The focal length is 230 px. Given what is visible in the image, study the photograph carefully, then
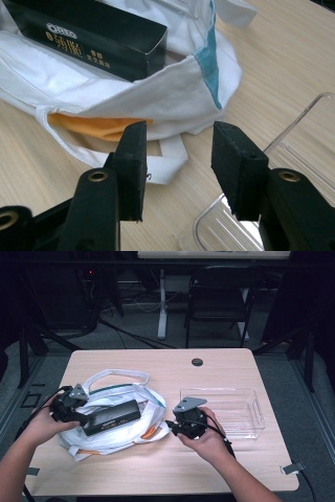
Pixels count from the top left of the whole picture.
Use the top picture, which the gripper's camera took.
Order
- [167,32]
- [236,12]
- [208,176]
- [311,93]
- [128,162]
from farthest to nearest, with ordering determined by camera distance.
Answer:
[311,93] > [167,32] > [236,12] > [208,176] > [128,162]

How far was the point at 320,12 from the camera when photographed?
1.267ft

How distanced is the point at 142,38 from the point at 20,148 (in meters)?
0.161

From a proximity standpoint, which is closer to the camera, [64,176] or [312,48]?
[64,176]

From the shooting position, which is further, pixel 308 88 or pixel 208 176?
pixel 308 88

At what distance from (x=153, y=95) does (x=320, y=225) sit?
0.133 m

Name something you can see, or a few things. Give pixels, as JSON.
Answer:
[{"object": "bag", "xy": [112, 94]}]

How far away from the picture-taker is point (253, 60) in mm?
309

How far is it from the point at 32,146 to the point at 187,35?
7.92 inches

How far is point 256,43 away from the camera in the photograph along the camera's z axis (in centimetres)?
32.8

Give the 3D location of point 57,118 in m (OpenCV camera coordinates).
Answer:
(-0.094, -0.006, 0.190)

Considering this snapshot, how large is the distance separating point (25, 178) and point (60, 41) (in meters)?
0.158

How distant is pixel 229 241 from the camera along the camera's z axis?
189 millimetres

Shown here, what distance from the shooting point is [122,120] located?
0.196 metres

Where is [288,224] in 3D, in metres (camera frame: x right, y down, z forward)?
(0.030, 0.025, 0.057)

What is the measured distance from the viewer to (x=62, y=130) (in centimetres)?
22.8

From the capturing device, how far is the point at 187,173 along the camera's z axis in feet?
0.711

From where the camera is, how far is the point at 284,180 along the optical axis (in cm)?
6.9
